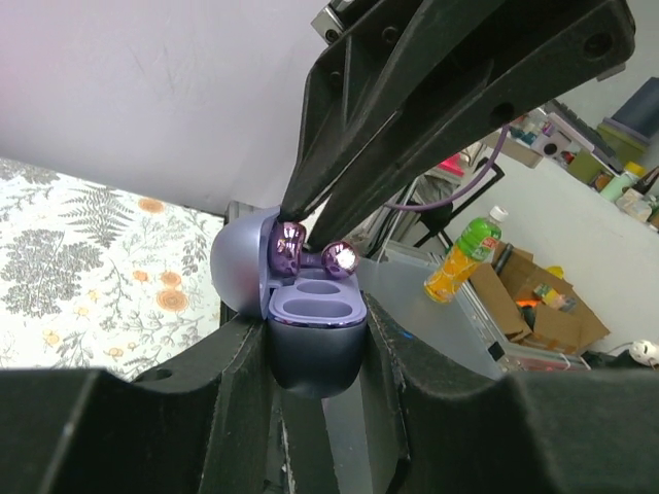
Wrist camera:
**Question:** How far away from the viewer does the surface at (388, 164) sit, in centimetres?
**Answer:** about 14.0 cm

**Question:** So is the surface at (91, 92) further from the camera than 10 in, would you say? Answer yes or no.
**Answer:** yes

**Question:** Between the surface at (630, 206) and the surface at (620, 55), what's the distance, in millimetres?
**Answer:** about 2478 mm

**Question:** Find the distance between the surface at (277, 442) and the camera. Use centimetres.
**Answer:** about 43.3 cm

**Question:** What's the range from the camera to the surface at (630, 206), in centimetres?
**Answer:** about 207.8 cm

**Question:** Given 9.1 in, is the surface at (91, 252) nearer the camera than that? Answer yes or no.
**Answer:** no

